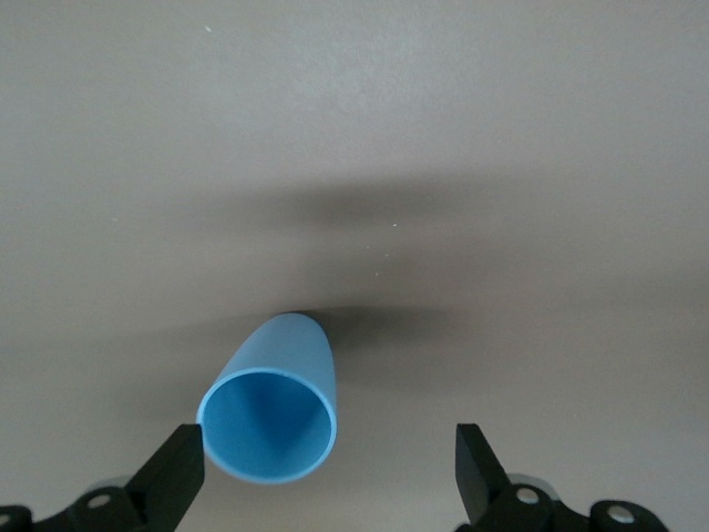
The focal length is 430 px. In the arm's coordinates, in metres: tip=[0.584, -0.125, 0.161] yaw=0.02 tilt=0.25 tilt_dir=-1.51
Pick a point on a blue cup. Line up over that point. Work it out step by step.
Blue cup: pixel (267, 415)
Spot straight below the gripper: (340, 286)
Offset right in the picture ≈ -0.054 m
Offset up in the picture ≈ -0.081 m
Picture right, in the arm's axes = (cos(yaw), sin(yaw)) = (cos(0.02), sin(0.02)) = (1.000, 0.020)
Picture up, in the arm's axes = (-sin(yaw), cos(yaw)) = (-0.020, 1.000)
Move = offset right × picture right + offset up × picture up = -0.054 × (1.000, 0.020) + (-0.081) × (-0.020, 1.000) = (-0.052, -0.082) m
New position = tip + move = (0.584, -0.125) + (-0.052, -0.082) = (0.532, -0.207) m
Distance to move = √((-0.052)² + (-0.082)²) = 0.097 m
Lined up before the move (within 0.02 m)? 0.097 ≥ 0.02, so no
